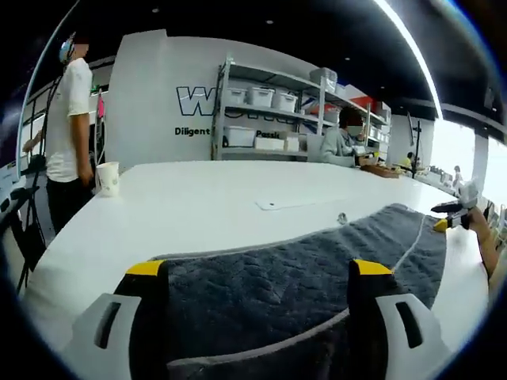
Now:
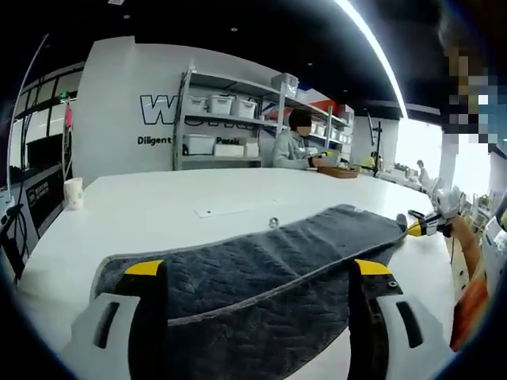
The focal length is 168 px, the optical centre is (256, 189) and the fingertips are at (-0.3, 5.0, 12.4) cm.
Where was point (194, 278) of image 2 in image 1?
[276, 284]
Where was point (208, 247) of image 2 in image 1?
[284, 245]
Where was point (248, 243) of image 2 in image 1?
[327, 240]
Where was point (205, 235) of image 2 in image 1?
[275, 230]
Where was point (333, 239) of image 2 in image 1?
[399, 238]
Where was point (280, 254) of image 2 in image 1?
[359, 253]
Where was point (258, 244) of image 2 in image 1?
[338, 241]
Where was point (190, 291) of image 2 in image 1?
[275, 302]
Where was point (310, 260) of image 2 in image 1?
[387, 260]
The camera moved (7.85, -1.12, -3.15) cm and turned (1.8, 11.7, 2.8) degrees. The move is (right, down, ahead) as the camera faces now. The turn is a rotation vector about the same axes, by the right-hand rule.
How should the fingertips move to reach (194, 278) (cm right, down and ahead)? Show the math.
Match in image 1: (276, 284)
Lens distortion: too large to triangulate
Estimated depth ≈ 19.3 cm
Right of the camera ≈ -8.4 cm
Down from the camera ≈ 12.0 cm
Offset = (right, down, depth) - fingertips = (-8.4, 12.0, 19.3) - (-0.3, 5.0, 12.4) = (-8.1, 7.0, 6.9) cm
Would closing now pinch that exact spot? no
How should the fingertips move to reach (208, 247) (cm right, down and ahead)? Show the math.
Match in image 1: (284, 245)
Lens distortion: too large to triangulate
Estimated depth ≈ 26.9 cm
Right of the camera ≈ -8.3 cm
Down from the camera ≈ 10.0 cm
Offset = (right, down, depth) - fingertips = (-8.3, 10.0, 26.9) - (-0.3, 5.0, 12.4) = (-8.0, 5.0, 14.5) cm
Would closing now pinch that exact spot? no
